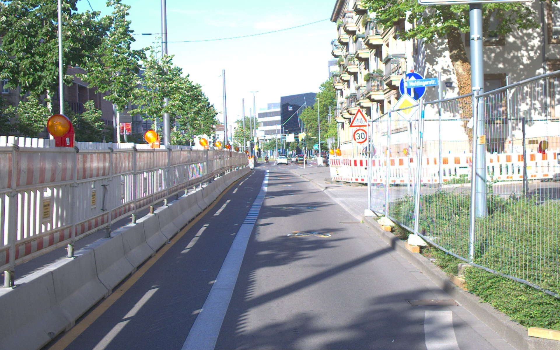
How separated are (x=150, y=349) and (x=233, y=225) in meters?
12.3

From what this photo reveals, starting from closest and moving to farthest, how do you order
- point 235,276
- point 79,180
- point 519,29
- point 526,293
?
point 526,293 < point 79,180 < point 235,276 < point 519,29

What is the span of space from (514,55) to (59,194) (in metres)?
34.4

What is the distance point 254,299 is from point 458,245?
9.68ft

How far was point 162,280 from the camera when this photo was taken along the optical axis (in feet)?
39.7

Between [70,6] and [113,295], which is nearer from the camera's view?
[113,295]

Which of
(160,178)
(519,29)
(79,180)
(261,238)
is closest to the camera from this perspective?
(79,180)

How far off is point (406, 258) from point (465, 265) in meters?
3.62

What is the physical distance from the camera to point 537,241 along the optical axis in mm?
10790

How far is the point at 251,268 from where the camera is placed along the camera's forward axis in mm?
13193

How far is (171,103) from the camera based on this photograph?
42895mm

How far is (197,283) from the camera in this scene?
11791 mm

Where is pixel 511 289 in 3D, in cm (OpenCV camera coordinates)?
(214, 107, 917)

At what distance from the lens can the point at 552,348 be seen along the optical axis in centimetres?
731

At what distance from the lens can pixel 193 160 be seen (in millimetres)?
21255

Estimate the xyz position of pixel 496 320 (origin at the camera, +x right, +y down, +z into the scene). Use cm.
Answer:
(192, 130, 879)

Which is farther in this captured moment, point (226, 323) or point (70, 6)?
point (70, 6)

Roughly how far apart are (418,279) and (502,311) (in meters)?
3.36

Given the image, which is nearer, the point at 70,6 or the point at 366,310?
the point at 366,310

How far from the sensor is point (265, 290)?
11282mm

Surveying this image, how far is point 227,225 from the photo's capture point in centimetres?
2020

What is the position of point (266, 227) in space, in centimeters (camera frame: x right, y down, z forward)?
(-24, 110, 1982)

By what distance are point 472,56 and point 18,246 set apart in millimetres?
35111
